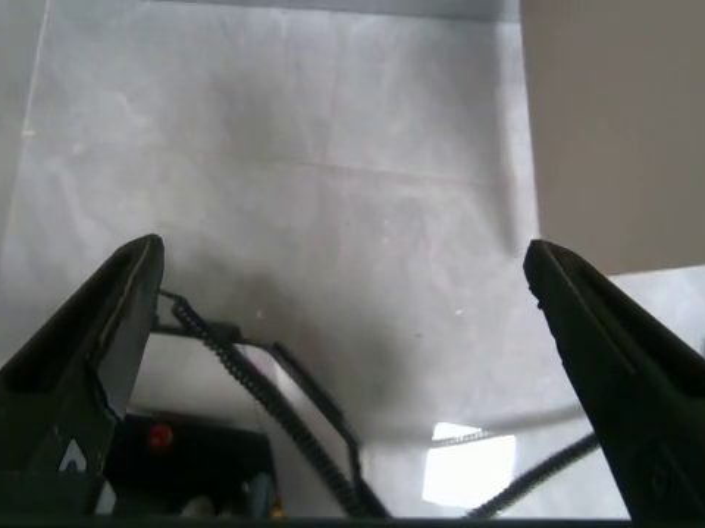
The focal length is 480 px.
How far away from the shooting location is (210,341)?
521 mm

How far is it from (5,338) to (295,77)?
2.231 feet

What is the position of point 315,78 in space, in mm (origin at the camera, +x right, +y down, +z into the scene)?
(-65, -318, 816)

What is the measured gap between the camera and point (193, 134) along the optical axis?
2.677ft

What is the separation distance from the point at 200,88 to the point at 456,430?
27.87 inches

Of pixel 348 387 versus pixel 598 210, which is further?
pixel 348 387

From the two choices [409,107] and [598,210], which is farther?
[409,107]

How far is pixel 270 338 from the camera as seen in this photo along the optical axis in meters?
0.765

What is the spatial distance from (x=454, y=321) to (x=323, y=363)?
0.212m

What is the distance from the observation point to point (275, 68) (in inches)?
32.34

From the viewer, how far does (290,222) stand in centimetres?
78.8

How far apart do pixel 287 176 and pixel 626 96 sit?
505mm

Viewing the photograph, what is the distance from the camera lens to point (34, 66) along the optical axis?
0.826 meters

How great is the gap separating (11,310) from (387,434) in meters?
0.676

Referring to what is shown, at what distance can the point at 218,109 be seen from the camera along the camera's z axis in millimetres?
819

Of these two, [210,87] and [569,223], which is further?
[210,87]

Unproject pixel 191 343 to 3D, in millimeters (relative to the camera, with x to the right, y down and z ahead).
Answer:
(-183, 91, 531)

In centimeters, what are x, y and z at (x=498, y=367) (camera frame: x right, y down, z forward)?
(21.9, 15.7, 74.9)

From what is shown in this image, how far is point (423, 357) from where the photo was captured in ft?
2.465

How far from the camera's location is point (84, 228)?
2.633ft

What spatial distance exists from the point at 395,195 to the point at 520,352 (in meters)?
0.310
